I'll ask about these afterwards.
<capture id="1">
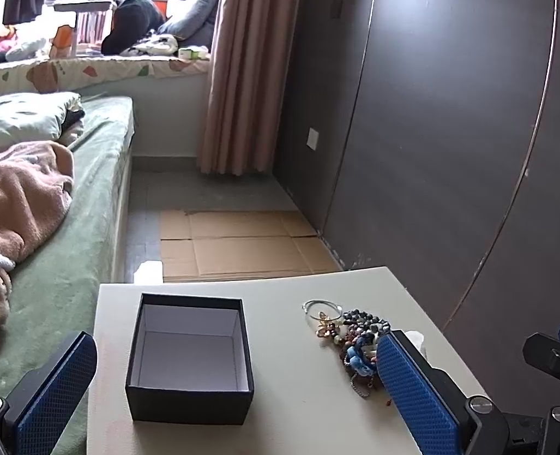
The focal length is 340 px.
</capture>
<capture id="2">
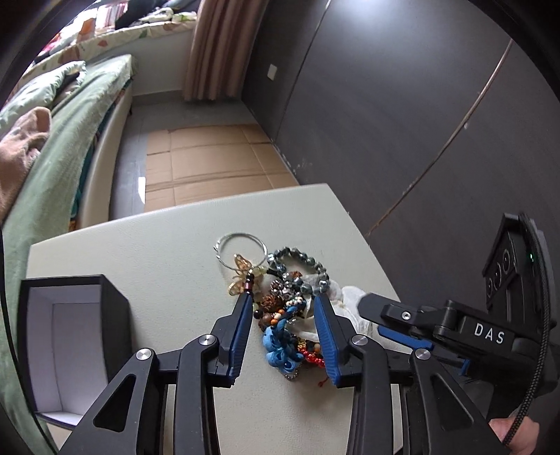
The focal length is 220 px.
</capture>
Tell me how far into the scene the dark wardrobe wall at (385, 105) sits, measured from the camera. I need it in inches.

19.1

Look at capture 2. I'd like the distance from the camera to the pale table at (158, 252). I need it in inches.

7.4

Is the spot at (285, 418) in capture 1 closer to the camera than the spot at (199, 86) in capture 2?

Yes.

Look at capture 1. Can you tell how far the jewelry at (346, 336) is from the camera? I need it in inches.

14.6

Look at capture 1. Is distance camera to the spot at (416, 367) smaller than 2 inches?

No.

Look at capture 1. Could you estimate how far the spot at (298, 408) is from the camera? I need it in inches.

11.6

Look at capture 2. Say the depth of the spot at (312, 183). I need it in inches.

35.4

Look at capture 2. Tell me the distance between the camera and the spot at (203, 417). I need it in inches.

1.7

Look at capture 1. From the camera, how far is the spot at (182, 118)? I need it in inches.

66.0

